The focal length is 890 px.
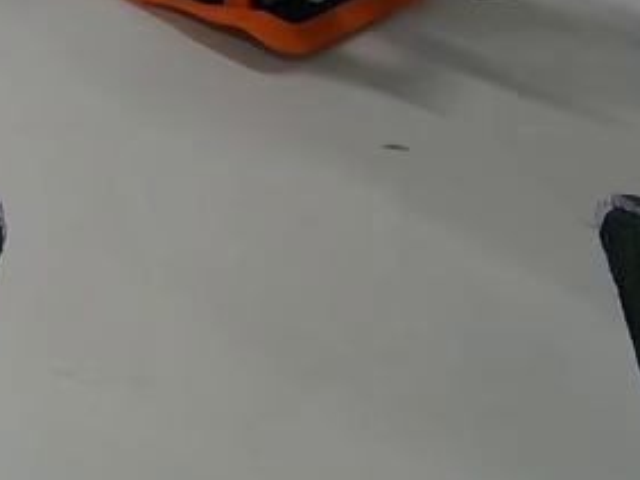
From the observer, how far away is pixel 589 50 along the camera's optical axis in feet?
1.082

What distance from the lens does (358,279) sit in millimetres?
235

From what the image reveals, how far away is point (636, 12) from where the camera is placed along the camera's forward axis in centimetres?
35.5

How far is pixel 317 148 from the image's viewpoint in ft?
0.887

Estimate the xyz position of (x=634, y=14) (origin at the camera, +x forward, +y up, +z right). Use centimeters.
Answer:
(35.3, 8.8, 12.2)

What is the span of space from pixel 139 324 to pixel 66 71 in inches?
4.24

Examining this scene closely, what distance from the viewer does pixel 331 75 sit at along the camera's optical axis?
298 millimetres

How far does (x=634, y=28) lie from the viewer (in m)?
0.345

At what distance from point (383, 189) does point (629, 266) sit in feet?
0.533

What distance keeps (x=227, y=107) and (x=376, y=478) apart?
129 mm

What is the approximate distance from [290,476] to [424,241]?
0.083m

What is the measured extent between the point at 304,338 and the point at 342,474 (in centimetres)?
3.6

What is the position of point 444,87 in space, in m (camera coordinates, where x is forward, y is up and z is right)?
(0.302, 0.051, 0.041)

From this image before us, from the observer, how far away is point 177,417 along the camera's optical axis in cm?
19.6

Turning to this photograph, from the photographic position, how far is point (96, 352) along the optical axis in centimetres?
20.4

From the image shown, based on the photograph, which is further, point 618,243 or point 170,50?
point 170,50

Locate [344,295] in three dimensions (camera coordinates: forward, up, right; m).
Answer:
(0.230, -0.014, 0.006)

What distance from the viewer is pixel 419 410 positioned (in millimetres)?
209
